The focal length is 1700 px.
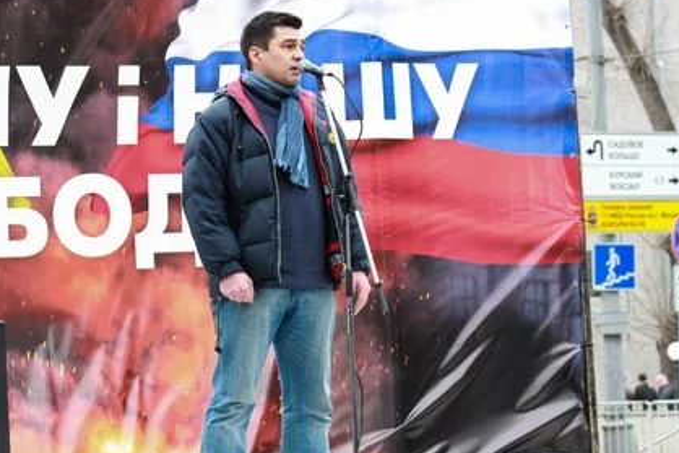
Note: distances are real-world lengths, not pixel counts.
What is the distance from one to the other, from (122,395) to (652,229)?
288 inches

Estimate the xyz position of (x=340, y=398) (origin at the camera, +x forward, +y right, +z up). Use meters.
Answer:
(8.37, 0.00, -0.85)

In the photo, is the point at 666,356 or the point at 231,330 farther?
the point at 666,356

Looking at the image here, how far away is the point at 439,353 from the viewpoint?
8.46m

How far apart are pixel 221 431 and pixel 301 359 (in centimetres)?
41

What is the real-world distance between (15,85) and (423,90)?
2010mm

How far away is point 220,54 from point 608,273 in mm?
6494

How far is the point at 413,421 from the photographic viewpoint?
27.7ft

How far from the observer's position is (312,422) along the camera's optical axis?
6.21 m

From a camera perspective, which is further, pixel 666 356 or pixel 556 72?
pixel 666 356

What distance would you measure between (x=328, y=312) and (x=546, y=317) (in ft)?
8.51

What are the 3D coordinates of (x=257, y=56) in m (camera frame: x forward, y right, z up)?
(6.26, -0.30, 0.63)

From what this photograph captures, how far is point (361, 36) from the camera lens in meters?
8.53

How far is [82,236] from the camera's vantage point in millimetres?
8121

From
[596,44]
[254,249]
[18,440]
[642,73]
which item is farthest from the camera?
[642,73]

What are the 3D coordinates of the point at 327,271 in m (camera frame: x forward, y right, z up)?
(6.23, -0.04, -0.17)

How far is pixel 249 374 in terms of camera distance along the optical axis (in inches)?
239

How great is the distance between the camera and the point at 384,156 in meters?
8.45

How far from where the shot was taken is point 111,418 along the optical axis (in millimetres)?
8105

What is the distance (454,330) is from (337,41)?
1552 mm

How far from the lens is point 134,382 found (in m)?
8.14

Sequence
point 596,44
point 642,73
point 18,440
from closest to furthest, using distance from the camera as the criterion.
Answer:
1. point 18,440
2. point 596,44
3. point 642,73

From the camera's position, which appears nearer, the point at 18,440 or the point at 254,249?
the point at 254,249
